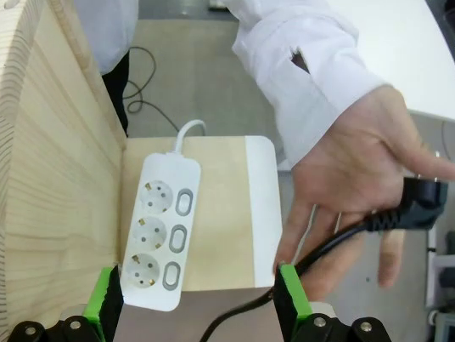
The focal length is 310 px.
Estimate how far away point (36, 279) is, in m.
0.132
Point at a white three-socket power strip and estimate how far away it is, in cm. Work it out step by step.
Position in the image: (160, 232)
Endpoints: (146, 307), (174, 152)
Span in the image = √((174 - 146)² + (307 - 152)²) = 158 px
Actual span ≈ 17.8 cm
Distance from the camera = focal length × actual span / span in the image = 310 × 17.8 / 158 = 34.9 cm
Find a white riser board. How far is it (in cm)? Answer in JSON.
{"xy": [261, 209], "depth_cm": 38.2}
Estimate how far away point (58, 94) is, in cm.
15.7
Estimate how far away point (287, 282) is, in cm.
11.7
